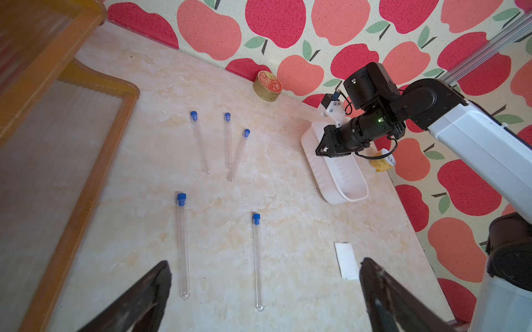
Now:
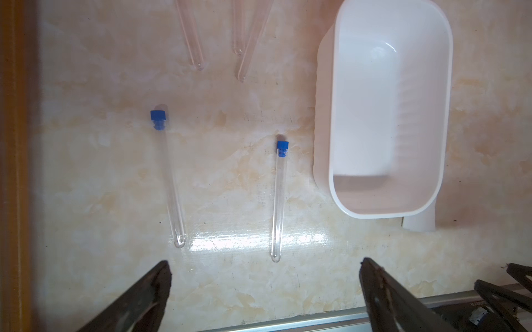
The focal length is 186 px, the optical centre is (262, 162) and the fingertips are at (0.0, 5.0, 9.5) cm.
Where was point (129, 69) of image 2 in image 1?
[166, 172]
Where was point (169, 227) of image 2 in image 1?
[178, 281]
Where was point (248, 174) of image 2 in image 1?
[236, 237]
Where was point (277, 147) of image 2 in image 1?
[253, 219]
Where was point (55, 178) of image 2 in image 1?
[94, 240]
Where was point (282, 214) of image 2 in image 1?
[261, 269]
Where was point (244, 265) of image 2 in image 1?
[235, 319]
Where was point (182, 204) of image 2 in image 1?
[189, 261]
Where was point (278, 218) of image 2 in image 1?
[259, 272]
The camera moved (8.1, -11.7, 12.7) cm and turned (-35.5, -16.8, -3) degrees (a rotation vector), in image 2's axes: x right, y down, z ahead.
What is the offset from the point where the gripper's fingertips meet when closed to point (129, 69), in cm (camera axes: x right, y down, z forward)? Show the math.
Match in image 1: (166, 172)
Lens distortion: small
Corrected for the turn = (166, 172) rotated by (35.5, 16.8, 3) degrees = (221, 45)
Shift in x = 221 - 129 = 92 px
Pixels from centre = 221 - 262 = -41 px
Depth = (focal length * move right - pixels from centre * move ahead) / shift = (186 * 8.1 - (-41) * 12.7) / 92 = (1506.6 - (-520.7)) / 92 = 2027.3 / 92 = 22.0 cm
Right of the camera ~ -15.7 cm
Down from the camera ~ -10.4 cm
From the fingertips = (right, down, depth) - fingertips = (-15.7, -10.4, 22.0) - (0.0, 5.0, 9.5) = (-15.7, -15.4, 12.5) cm
Between the fingers? no
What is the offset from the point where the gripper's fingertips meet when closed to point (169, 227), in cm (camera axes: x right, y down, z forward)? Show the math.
Match in image 1: (178, 281)
Lens distortion: small
Corrected for the turn = (178, 281) rotated by (35.5, 16.8, 3) degrees = (244, 147)
Shift in y = 147 - 227 = -80 px
Pixels from centre = 147 - 162 = -15 px
Depth = (focal length * move down - pixels from centre * move ahead) / shift = (186 * (-11.7) - (-15) * 12.7) / (-80) = (-2176.2 - (-190.5)) / (-80) = -1985.7 / (-80) = 24.8 cm
Right of the camera ~ -12.4 cm
Down from the camera ~ 8.1 cm
From the fingertips = (right, down, depth) - fingertips = (-12.4, 8.1, 24.8) - (0.0, 5.0, 9.5) = (-12.4, 3.1, 15.3) cm
Between the fingers? no
